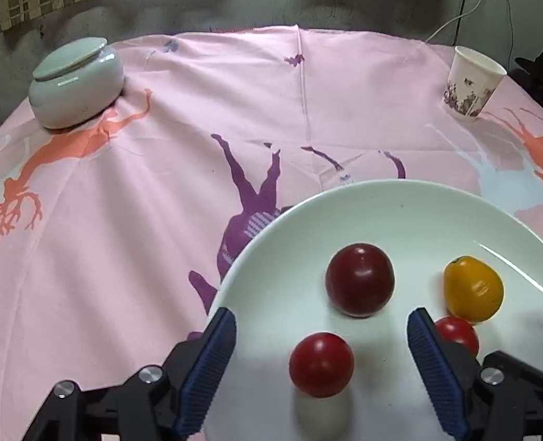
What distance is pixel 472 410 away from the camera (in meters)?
0.06

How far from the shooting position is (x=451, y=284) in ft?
0.53

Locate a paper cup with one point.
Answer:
(472,82)

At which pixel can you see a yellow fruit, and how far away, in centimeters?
(473,288), 15.3 centimeters

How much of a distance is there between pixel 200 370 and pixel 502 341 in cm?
18.9

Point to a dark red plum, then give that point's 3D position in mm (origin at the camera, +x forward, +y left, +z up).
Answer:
(360, 280), at (160, -46, -31)

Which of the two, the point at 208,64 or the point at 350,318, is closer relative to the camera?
the point at 350,318

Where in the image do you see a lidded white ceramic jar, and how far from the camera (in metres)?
[76, 81], 0.302 metres

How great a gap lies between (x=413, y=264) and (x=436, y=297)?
0.091 ft

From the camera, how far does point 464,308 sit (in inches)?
6.10

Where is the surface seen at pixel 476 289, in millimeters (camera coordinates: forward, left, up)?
(152, -116, -40)

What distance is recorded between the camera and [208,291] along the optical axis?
19.2 cm

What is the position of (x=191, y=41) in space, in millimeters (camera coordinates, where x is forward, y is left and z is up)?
(481, 148, 307)

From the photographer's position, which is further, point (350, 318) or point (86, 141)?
point (86, 141)

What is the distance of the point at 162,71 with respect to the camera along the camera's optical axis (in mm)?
409

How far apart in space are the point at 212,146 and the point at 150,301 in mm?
150

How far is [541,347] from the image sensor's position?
14.9 centimetres

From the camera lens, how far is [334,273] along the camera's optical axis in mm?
167

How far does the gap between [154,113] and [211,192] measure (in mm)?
154

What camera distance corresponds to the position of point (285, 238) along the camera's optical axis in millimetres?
186

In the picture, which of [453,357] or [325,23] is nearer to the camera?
[453,357]
